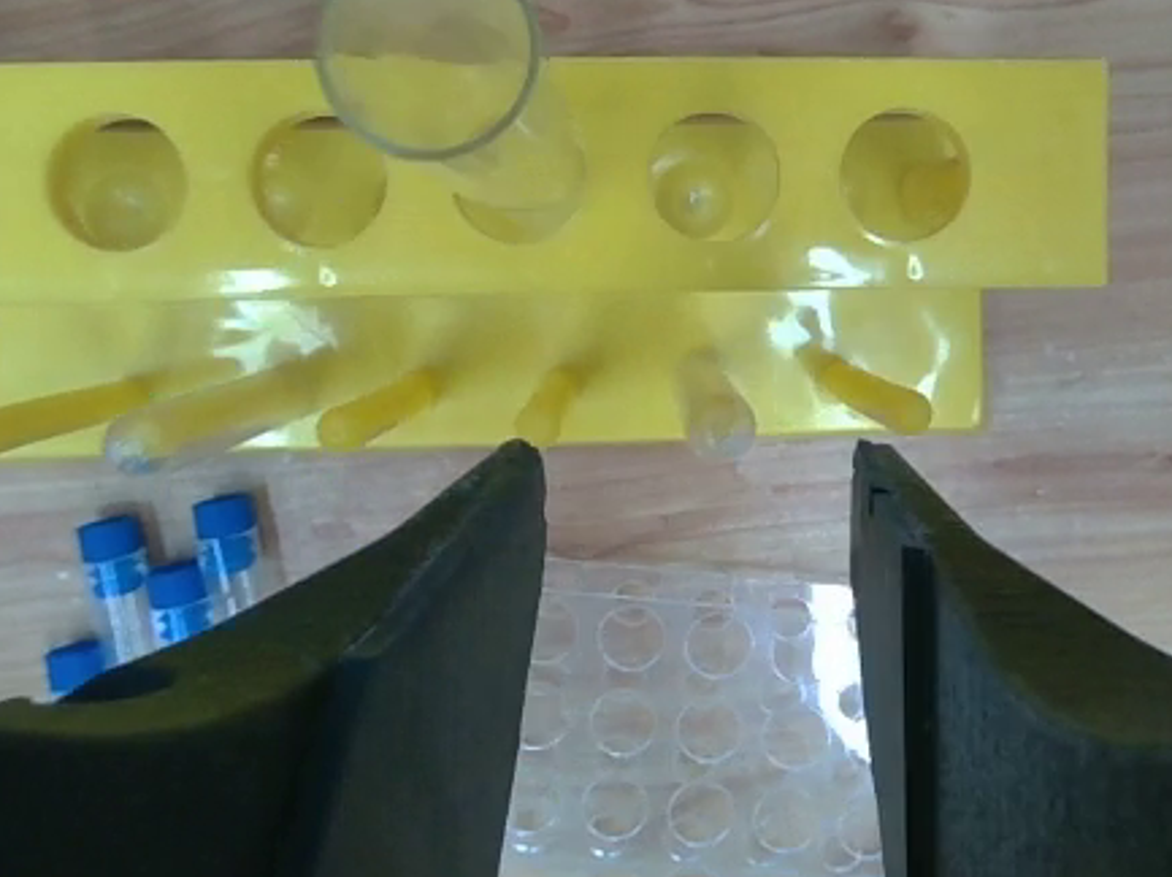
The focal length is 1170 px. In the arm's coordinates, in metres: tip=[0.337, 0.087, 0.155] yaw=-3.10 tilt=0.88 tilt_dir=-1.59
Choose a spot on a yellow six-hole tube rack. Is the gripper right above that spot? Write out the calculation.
Yellow six-hole tube rack: at (234, 280)
Spot straight below the gripper: (687, 413)
Error right in the picture ≈ -0.074 m
Error up in the picture ≈ 0.026 m
Picture right, in the arm's axes = (cos(yaw), sin(yaw)) = (cos(-3.10), sin(-3.10)) = (-0.999, -0.042)
Picture up, in the arm's axes = (-sin(yaw), cos(yaw)) = (0.042, -0.999)
Move = error right × picture right + error up × picture up = -0.074 × (-0.999, -0.042) + 0.026 × (0.042, -0.999) = (0.075, -0.023) m
New position = tip + move = (0.337, 0.087) + (0.075, -0.023) = (0.412, 0.064) m
Distance to move = √(0.075² + (-0.023)²) = 0.078 m
Lined up (within 0.02 m)? 0.078 ≥ 0.02, so no
